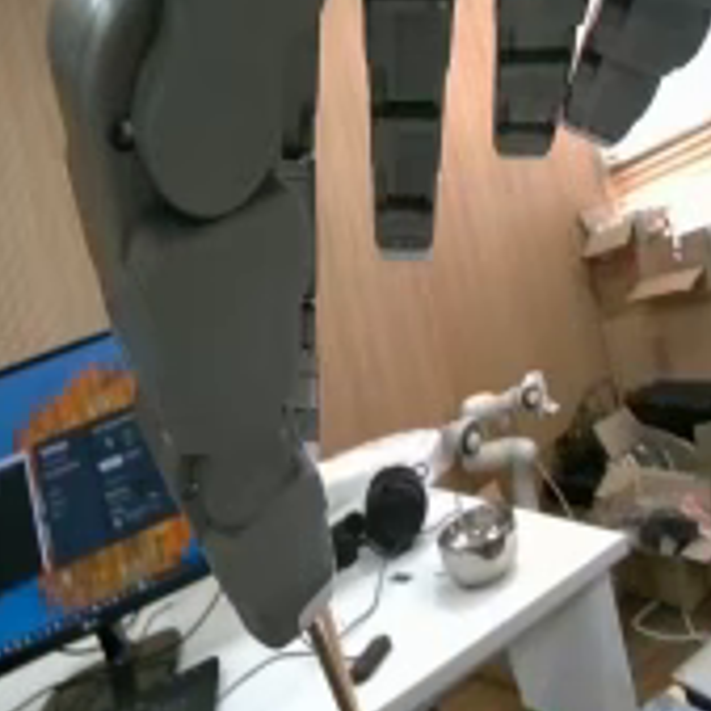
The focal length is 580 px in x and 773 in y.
Report the depth value at point (23, 39). In m, please. No need to be exact. Return JSON.
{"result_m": 2.4}
Next, the distance between point (10, 633) and point (679, 460). In m, please. No need to be exact. Return JSON.
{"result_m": 2.2}
Compare point (347, 199) with point (10, 633): which one is closer to the camera? Return JSON.
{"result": "point (10, 633)"}
In three-dimensional space, how far apart are point (23, 39) and point (671, 624)? In m, please. No need to be exact. Return JSON.
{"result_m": 3.0}
Out of point (679, 460) and point (658, 683), which one is the farther away? Return JSON.
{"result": "point (679, 460)"}
What's the camera's distance to point (574, 178)? In m, please. No need to be exact. Return JSON.
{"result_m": 3.4}
Are the camera and point (671, 624) less than 4m apart? Return JSON.
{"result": true}
